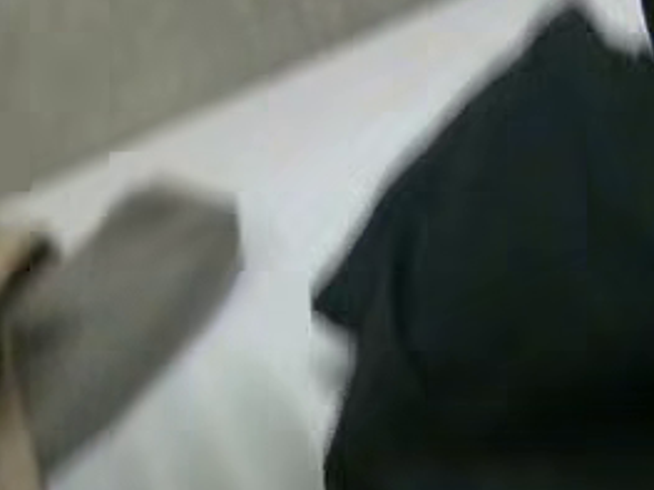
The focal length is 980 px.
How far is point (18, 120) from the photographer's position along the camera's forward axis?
681 millimetres

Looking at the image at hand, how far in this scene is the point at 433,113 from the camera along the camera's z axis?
1.804ft

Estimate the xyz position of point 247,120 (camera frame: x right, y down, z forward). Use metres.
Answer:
(-0.055, -0.085, 0.663)

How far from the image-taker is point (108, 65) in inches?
27.14

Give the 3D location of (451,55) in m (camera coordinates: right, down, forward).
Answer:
(0.078, -0.120, 0.626)

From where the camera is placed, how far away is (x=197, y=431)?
35.8 centimetres

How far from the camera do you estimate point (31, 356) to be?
404 mm

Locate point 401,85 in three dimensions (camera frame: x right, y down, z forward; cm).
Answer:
(4.6, -9.9, 60.9)

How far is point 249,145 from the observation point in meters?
0.611

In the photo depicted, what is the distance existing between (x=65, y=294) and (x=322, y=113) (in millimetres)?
237

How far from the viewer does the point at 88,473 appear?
0.355 metres

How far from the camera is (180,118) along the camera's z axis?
2.360 ft

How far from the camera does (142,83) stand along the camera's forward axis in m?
0.702
